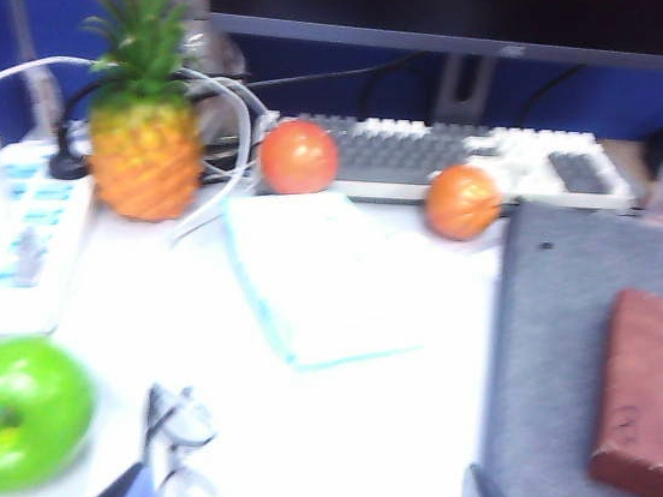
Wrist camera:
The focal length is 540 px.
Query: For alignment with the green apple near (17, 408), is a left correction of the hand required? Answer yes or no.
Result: yes
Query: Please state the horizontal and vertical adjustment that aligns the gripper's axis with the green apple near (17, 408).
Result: 0.168 m to the left, 0.128 m down
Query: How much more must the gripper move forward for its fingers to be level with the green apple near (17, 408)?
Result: 0.142 m
